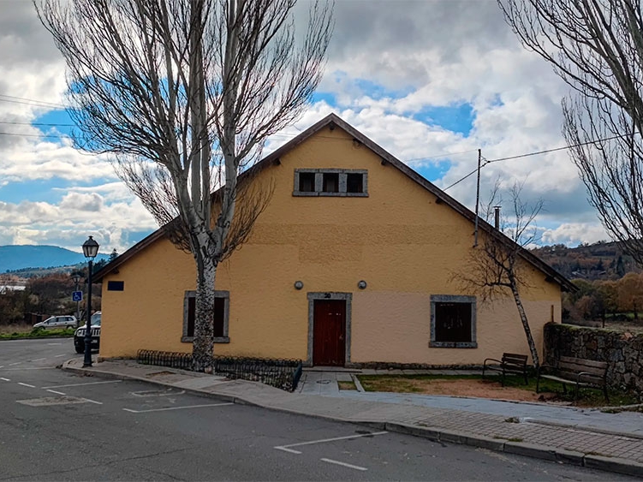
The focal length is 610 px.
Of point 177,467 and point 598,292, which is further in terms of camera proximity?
point 598,292

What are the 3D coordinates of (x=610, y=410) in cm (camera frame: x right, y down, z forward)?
(521, 305, 1095)

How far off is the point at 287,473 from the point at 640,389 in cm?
927

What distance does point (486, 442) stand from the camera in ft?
28.7

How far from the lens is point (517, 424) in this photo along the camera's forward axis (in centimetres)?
985

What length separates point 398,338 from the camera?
19000 mm

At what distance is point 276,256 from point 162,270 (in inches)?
146

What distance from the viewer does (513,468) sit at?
7.65m

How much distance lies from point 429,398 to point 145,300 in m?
10.2

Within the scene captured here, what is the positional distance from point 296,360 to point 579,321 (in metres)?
18.7

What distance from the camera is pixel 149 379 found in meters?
15.4

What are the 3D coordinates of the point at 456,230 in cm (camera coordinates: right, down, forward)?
(430, -33, 1932)

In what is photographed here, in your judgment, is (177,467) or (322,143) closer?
(177,467)

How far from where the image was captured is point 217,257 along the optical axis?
1661 centimetres

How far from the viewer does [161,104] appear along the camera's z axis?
15763mm

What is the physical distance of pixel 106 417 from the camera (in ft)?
35.0

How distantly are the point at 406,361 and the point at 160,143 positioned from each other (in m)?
9.81

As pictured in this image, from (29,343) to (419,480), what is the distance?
27929mm

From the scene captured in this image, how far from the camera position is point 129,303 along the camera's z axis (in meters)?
19.3

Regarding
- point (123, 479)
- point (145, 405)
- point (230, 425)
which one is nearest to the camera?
point (123, 479)

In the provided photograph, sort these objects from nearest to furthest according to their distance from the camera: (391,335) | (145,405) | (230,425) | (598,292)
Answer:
(230,425) → (145,405) → (391,335) → (598,292)

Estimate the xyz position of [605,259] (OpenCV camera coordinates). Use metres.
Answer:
(21.10, 1.39, 45.17)

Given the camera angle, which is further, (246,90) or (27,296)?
(27,296)
